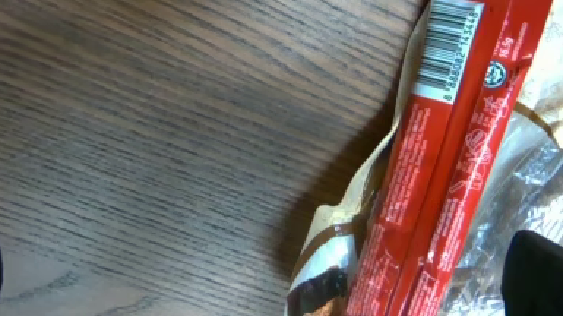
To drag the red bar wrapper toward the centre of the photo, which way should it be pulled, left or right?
Left.
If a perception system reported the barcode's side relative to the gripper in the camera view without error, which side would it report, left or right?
Right.
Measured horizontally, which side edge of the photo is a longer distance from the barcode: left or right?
Left.
